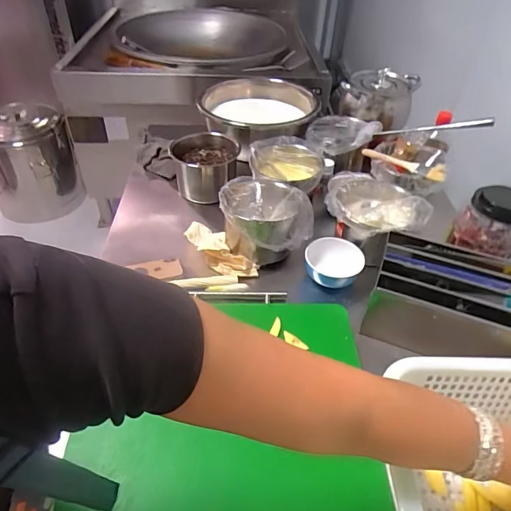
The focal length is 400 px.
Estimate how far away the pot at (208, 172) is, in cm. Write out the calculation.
Endpoints: (205, 131), (205, 204)
True size ≈ 17.6 cm
Apparent size = 204 − 131 = 73 px
Distance = focal length × true size / apparent size = 400 × 17.6 / 73 = 96.4 cm
